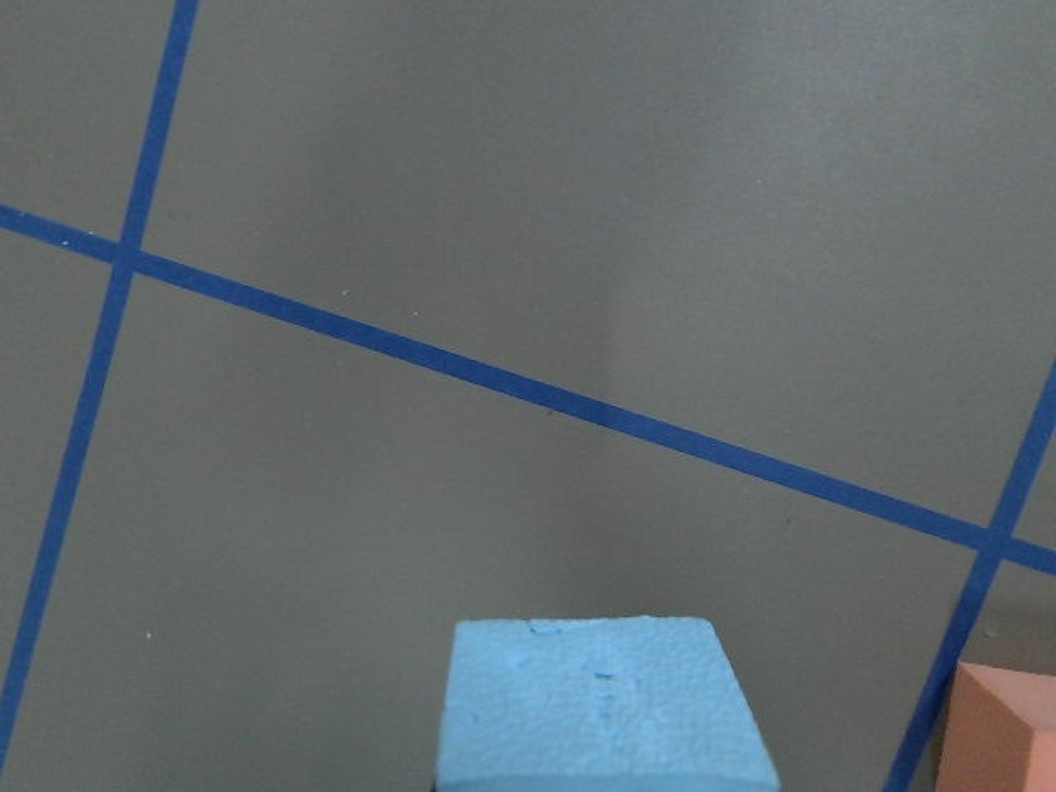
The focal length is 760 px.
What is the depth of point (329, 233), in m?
0.330
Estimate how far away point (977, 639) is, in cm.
32.3
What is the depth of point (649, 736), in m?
0.113
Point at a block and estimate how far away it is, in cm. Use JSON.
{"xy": [570, 705], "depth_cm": 11.9}
